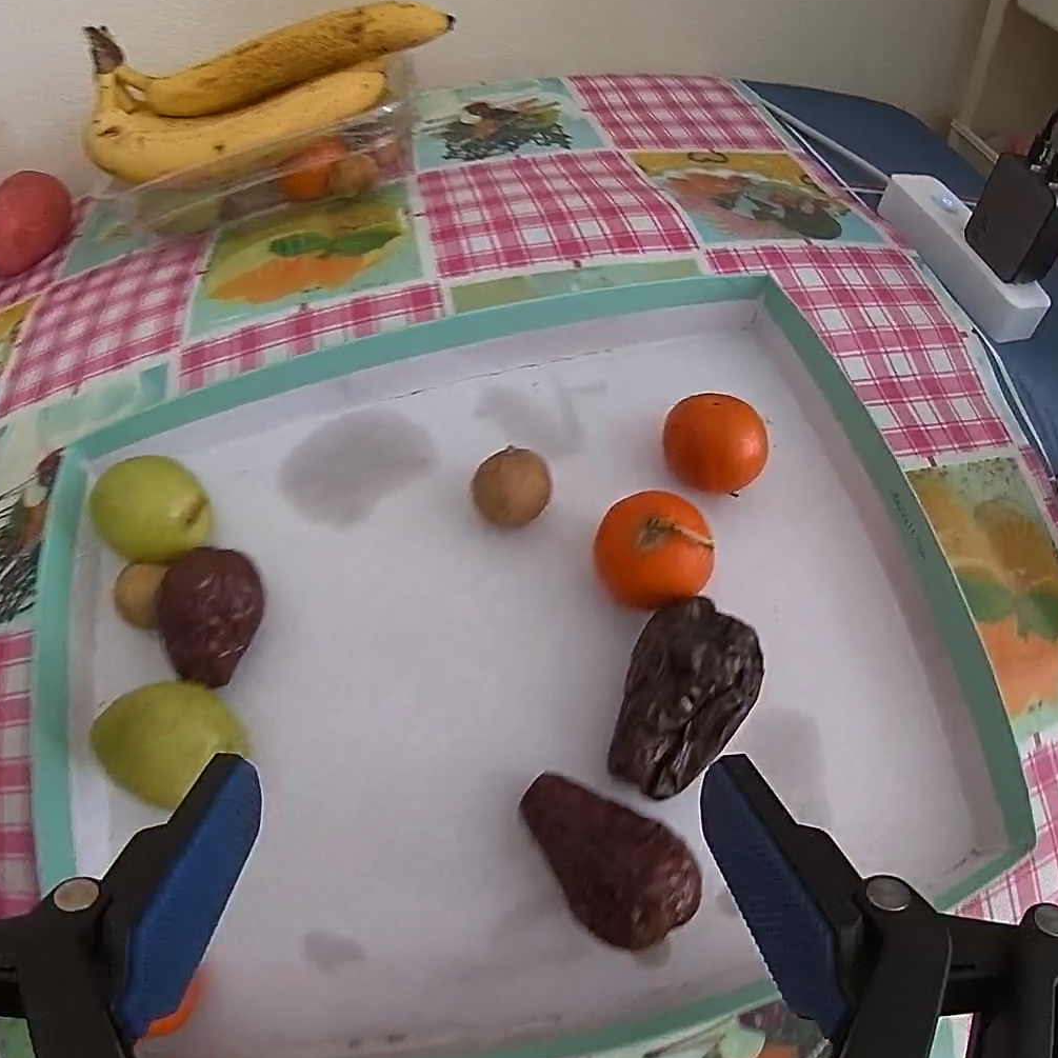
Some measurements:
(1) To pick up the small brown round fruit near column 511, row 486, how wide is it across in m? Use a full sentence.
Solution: The estimated width of the small brown round fruit near column 511, row 486 is 0.026 metres.
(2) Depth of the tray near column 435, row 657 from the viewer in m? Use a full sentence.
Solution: The depth of the tray near column 435, row 657 is 0.199 metres.
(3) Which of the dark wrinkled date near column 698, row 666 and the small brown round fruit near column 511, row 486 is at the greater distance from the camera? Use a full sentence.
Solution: Of the pair the dark wrinkled date near column 698, row 666 and the small brown round fruit near column 511, row 486, the one farther out is the small brown round fruit.
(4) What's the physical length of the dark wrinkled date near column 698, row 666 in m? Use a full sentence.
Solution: At its longest, the dark wrinkled date near column 698, row 666 measures roughly 0.051 metres.
